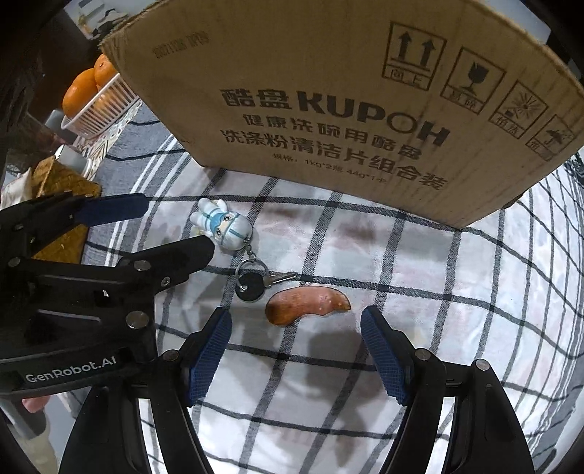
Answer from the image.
**how far away is point 239,263 from the camera in this shot
(Unit: m) Roughly is fine.**
Depth: 0.16 metres.

**how far away is point 334,229 from the camera in this shot
(Unit: m) Roughly is fine.**
Depth: 0.16 metres.

**how far away is point 169,225 from the camera in this shot
(Unit: m) Roughly is fine.**
Depth: 0.18 metres.

**how far away is point 346,362 from the camera in this shot
(Unit: m) Roughly is fine.**
Depth: 0.14 metres.

**how far away is point 218,106 from the camera in this shot
(Unit: m) Roughly is fine.**
Depth: 0.10 metres.

**how far away is point 337,238 from the camera in this shot
(Unit: m) Roughly is fine.**
Depth: 0.16 metres.

